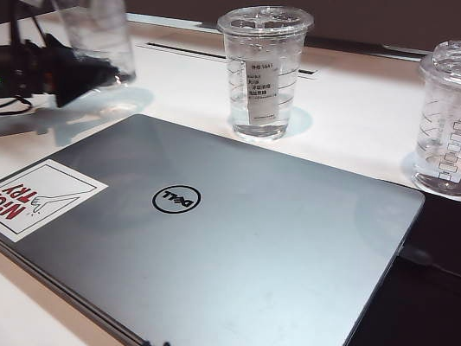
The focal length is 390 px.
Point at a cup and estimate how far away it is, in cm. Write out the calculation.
Pixel: (441, 155)
Endpoints: (439, 44), (439, 194)
Size in pixels = 194 - 44 = 150 px
Actual size ≈ 12.1 cm
Distance = focal length · actual size / size in pixels = 390 · 12.1 / 150 = 31.5 cm
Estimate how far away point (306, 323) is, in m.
0.218
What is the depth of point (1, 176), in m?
0.409
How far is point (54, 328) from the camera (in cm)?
25.1
